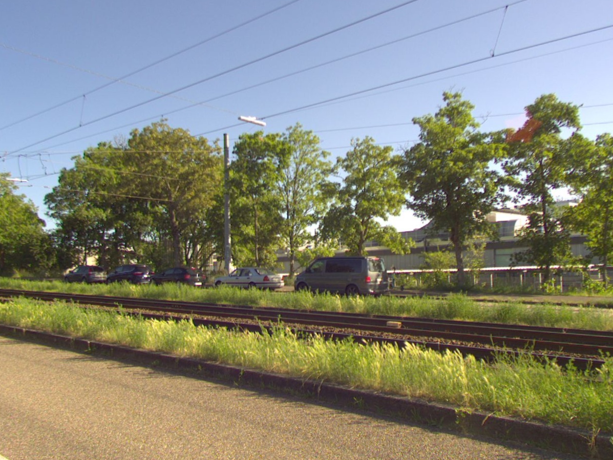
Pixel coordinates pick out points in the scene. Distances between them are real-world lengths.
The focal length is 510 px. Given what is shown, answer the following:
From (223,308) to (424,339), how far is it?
9.43m

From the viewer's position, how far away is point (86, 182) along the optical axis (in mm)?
46527

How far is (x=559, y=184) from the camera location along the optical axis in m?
26.7

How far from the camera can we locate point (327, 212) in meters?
42.2

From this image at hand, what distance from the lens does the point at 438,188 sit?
24559mm

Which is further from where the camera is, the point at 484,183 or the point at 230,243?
the point at 230,243

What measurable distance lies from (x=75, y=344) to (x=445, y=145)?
71.2ft

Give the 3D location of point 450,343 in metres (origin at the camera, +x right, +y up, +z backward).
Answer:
(2.59, -2.00, -9.29)

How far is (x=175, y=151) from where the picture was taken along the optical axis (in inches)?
1578

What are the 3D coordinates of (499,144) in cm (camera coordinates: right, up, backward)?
(949, 409, -2595)

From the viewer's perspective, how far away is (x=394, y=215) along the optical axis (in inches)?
1248

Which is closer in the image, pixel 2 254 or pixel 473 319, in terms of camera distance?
pixel 473 319

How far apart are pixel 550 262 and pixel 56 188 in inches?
1612

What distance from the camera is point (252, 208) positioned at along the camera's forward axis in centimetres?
4310

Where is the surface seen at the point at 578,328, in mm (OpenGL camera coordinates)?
(5759, -2027, -11053)

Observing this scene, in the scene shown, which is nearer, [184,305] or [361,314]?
[361,314]

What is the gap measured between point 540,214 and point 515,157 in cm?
317

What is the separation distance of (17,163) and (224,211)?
19.2 meters

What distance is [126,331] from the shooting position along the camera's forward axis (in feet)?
27.6

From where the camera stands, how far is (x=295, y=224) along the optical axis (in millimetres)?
39204

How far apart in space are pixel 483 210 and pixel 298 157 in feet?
65.3

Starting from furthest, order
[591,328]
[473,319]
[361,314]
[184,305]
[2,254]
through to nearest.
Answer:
[2,254], [184,305], [361,314], [473,319], [591,328]

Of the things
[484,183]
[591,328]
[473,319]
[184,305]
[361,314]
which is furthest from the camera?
[484,183]
